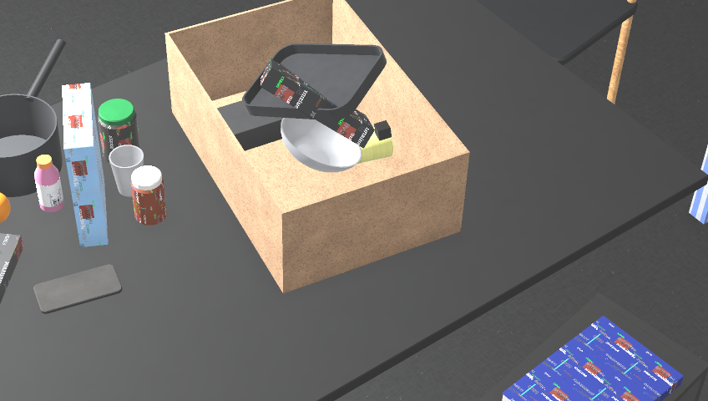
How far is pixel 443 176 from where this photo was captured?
8.639 feet

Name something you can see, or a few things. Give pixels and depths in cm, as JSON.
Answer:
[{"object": "tray", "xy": [325, 75], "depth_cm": 278.4}, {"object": "phone", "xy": [77, 288], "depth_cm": 262.5}]

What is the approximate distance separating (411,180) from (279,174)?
0.392 metres

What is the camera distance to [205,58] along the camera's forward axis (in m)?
2.956

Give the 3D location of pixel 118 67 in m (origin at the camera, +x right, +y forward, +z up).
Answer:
(-0.785, 4.493, 0.443)

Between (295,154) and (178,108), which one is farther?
(178,108)

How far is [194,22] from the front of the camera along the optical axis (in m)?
4.681

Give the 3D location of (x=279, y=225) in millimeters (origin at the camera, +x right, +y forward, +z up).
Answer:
(-140, 2524, -46)

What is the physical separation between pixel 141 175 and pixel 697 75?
2452mm

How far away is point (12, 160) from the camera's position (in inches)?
107.90

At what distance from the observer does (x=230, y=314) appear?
8.524 feet

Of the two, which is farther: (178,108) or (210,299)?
(178,108)

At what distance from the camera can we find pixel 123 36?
4613 mm

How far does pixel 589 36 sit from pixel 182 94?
4.906 ft

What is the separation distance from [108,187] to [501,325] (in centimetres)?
133.6

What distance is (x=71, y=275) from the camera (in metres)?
2.649

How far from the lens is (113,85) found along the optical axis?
10.103 feet

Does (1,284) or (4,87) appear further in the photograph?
(4,87)
